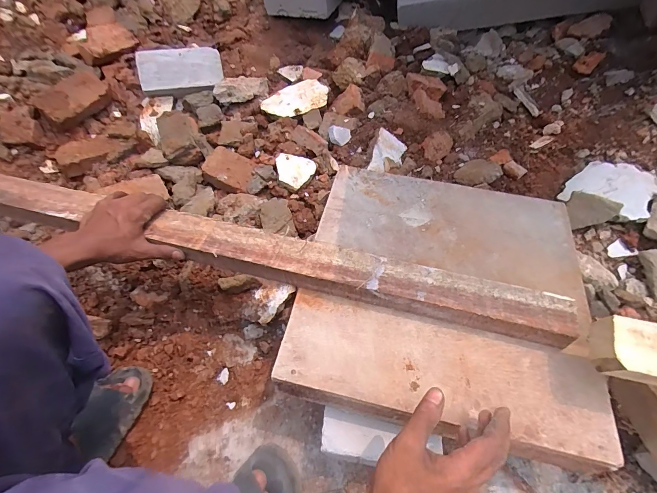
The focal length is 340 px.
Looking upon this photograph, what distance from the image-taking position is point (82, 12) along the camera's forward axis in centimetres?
108.3

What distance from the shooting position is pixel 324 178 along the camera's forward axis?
76.0 centimetres

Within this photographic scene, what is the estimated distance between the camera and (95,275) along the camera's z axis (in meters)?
0.696

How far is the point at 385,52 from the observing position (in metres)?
0.952

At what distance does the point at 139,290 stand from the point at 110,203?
23.5 centimetres

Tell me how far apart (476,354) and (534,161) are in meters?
0.527

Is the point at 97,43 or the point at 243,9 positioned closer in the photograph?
the point at 97,43

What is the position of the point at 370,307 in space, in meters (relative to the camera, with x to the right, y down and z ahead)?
(0.060, 0.087, 0.489)

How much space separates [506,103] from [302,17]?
2.083 feet

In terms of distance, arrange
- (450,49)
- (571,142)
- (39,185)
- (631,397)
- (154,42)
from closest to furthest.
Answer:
1. (631,397)
2. (39,185)
3. (571,142)
4. (450,49)
5. (154,42)

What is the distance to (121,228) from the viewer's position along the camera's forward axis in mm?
490

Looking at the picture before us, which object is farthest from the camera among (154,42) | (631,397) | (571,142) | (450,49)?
(154,42)

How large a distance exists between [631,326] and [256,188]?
2.121 feet

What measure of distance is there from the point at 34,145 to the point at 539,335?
1129mm

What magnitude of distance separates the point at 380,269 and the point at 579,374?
278 mm

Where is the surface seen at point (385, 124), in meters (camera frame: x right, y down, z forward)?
(0.133, -0.285, 0.796)

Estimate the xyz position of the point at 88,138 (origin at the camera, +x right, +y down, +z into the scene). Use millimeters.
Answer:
(-620, -277, 881)

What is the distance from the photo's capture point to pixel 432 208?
59.5 centimetres

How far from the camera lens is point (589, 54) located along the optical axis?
836 mm

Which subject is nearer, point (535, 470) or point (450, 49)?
point (535, 470)

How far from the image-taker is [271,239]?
0.508 m

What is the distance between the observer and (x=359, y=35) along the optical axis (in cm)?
93.5

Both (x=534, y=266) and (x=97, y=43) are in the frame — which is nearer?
(x=534, y=266)
